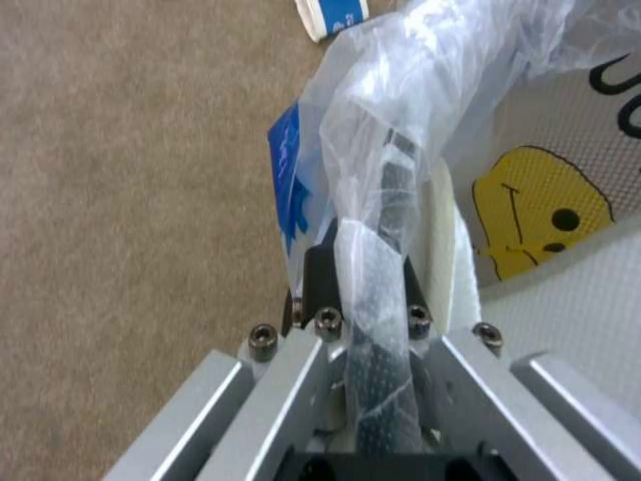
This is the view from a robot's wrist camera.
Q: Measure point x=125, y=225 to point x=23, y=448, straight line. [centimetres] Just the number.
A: 19.5
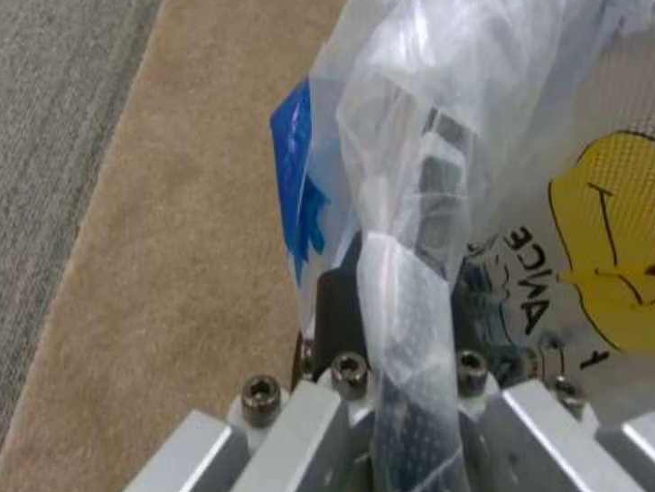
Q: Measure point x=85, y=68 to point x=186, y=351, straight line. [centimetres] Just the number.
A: 30.3
